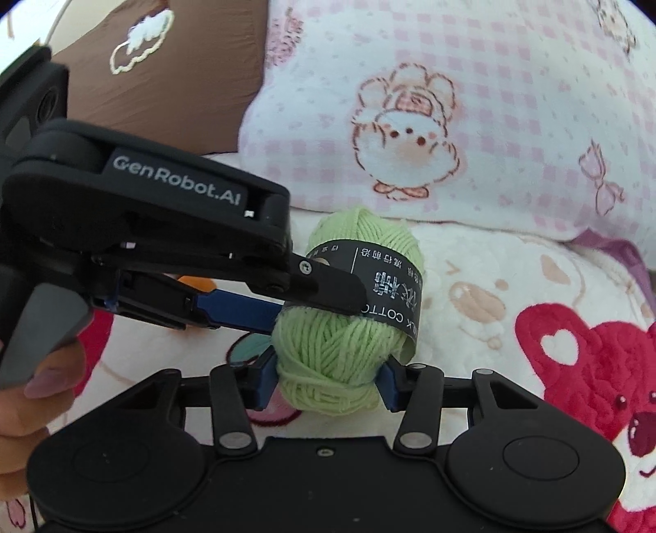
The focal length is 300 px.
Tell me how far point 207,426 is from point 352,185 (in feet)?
0.660

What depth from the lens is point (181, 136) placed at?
0.325m

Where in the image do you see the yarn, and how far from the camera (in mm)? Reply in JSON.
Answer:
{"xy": [349, 328], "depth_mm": 109}

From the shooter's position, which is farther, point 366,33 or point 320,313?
point 366,33

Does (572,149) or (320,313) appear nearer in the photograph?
(320,313)

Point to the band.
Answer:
(386, 283)

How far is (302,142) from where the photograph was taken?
0.765 ft

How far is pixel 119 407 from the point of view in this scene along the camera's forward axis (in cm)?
6.2

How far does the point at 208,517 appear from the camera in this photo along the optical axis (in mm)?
38

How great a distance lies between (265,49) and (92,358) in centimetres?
33.9

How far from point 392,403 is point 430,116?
21.4cm

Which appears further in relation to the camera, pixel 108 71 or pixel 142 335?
pixel 108 71

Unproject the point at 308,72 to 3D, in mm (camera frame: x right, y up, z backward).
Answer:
(-13, 191, -226)

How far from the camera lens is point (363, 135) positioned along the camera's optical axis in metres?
0.220

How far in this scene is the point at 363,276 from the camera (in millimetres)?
119

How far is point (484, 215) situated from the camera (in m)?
0.224

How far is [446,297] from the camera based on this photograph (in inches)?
7.47

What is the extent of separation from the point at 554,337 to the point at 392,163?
6.86 inches

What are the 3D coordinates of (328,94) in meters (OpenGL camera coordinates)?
(0.004, 0.162, -0.222)
